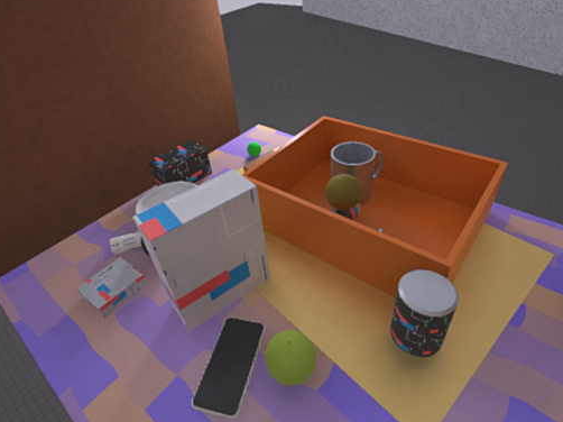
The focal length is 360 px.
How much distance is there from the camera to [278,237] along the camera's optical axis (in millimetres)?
726

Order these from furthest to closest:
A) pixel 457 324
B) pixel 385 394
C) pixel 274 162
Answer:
pixel 274 162 > pixel 457 324 > pixel 385 394

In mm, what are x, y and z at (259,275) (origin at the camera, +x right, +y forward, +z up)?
(-38, 627, -112)

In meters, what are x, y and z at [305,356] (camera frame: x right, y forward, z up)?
(0.032, 0.478, -0.191)

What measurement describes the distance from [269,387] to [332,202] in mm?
329

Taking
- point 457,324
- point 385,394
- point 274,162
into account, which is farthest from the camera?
point 274,162

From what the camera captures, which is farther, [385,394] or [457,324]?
[457,324]

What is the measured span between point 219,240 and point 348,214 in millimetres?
287

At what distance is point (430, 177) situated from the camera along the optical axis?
2.510 feet

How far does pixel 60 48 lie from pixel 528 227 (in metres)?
1.009

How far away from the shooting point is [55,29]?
707 millimetres

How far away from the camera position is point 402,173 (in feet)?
2.634

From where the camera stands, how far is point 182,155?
0.861m

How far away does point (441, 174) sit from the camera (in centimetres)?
74.4

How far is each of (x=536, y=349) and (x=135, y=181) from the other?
94.1 centimetres

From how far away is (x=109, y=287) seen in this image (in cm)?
63.0

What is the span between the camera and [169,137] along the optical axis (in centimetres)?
101.7

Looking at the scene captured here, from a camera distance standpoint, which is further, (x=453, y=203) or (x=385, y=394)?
(x=453, y=203)

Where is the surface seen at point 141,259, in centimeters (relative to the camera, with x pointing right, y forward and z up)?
(-27.9, 71.4, -9.7)

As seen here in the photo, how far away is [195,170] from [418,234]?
0.536 metres

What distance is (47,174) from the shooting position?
0.804 m

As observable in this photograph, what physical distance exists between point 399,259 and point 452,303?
102mm
